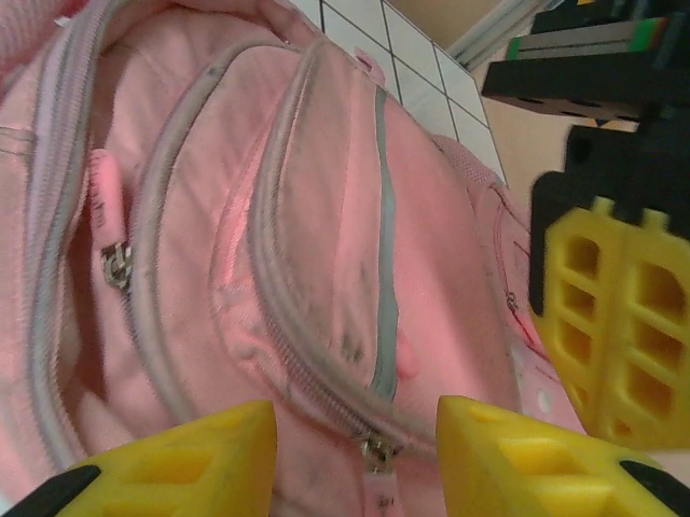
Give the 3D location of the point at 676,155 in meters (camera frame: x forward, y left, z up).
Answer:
(0.068, -0.054, 0.017)

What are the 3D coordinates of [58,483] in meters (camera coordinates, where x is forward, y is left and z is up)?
(0.061, 0.041, -0.032)

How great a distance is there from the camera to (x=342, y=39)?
15.97 inches

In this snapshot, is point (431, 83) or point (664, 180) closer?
point (664, 180)

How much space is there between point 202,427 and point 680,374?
3.44 inches

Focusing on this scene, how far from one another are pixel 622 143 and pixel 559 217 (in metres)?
0.020

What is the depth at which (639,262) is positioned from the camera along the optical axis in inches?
3.06

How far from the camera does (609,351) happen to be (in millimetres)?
91

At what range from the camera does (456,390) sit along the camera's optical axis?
19.8 cm

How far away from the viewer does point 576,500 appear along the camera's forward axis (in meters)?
0.058

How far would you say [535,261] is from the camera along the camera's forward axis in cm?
10.9

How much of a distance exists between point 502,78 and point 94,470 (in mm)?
116

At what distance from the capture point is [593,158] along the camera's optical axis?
8.8cm

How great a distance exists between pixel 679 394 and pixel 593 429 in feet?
0.098

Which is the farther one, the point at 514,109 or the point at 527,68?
the point at 514,109

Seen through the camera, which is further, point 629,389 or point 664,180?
point 629,389

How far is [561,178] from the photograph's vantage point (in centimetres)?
9.5
